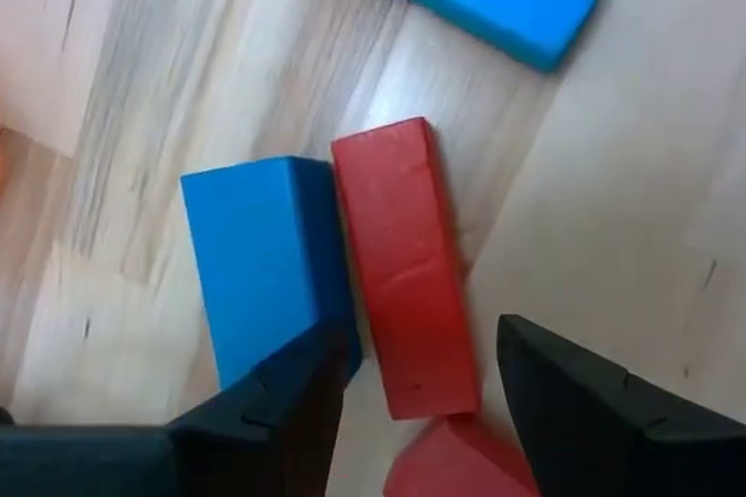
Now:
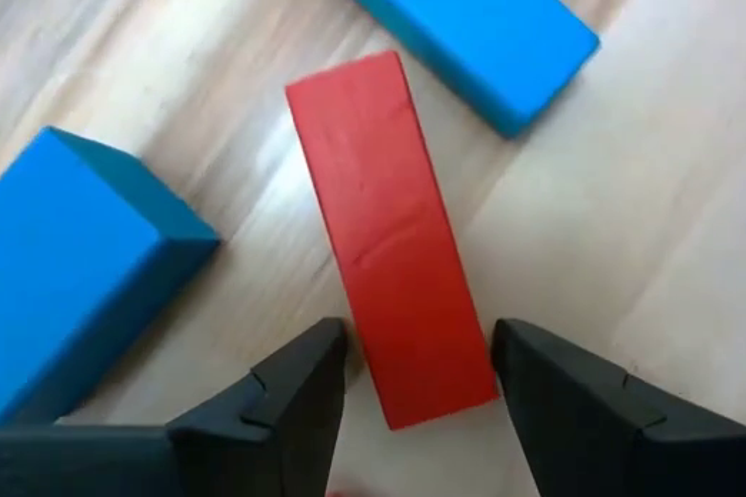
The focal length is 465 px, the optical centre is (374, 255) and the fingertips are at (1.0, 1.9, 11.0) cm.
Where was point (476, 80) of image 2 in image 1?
[504, 33]
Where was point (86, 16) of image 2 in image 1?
[186, 64]
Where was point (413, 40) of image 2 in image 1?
[444, 9]
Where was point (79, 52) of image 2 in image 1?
[187, 93]
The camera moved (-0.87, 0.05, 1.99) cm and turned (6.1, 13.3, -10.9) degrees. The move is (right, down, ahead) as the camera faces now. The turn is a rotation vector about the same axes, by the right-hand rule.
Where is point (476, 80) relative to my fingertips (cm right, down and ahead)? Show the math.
Match in image 1: (504, 33)
Lens distortion: small
Corrected for the turn = (504, 33) rotated by (-6.1, -13.3, 10.9) degrees = (422, 115)
Shift in x = 422 − 476 = -54 px
Pixels from centre = 422 − 374 = 48 px
Depth = (focal length × move right − pixels from centre × move ahead) ÷ shift = (465 × (-0.87) − 48 × 1.99) ÷ (-54) = (-404.55 − 95.52) ÷ (-54) = -500.07 ÷ (-54) = 9.3 cm
Right of the camera = (x − centre x) × depth ÷ focal length = (476 − 374) × 9.3 ÷ 465 = 2.0 cm
Down from the camera = (y − centre y) × depth ÷ focal length = (80 − 255) × 9.3 ÷ 465 = -3.5 cm
From the fingertips = (right, down, depth) − fingertips = (2.0, -3.5, 9.3) − (1.0, 1.9, 11.0) = (1.0, -5.4, -1.7) cm
Between the fingers? no
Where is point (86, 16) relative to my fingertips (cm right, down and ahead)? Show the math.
Match in image 1: (186, 64)
Lens distortion: small
Corrected for the turn = (186, 64) rotated by (-6.1, -13.3, 10.9) degrees = (98, 56)
Shift in y = 56 − 16 = 40 px
Pixels from centre = 56 − 255 = -199 px
Depth = (focal length × move down − pixels from centre × move ahead) ÷ shift = (465 × 0.05 − (-199) × 1.99) ÷ 40 = (23.25 − (-396.01)) ÷ 40 = 419.26 ÷ 40 = 10.5 cm
Right of the camera = (x − centre x) × depth ÷ focal length = (86 − 374) × 10.5 ÷ 465 = -6.5 cm
Down from the camera = (y − centre y) × depth ÷ focal length = (16 − 255) × 10.5 ÷ 465 = -5.4 cm
From the fingertips = (right, down, depth) − fingertips = (-6.5, -5.4, 10.5) − (1.0, 1.9, 11.0) = (-7.5, -7.3, -0.5) cm
Between the fingers? no
